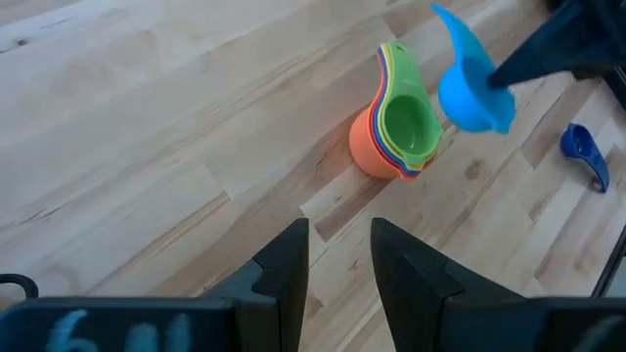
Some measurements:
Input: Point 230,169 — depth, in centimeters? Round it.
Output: 30 centimeters
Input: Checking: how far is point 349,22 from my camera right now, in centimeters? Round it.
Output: 39 centimeters
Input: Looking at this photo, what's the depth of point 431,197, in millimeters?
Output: 377 millimeters
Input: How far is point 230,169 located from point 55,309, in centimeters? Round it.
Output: 27 centimeters
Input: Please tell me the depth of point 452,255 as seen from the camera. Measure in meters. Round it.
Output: 0.37 meters
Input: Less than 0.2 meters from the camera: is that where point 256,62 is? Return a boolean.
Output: false
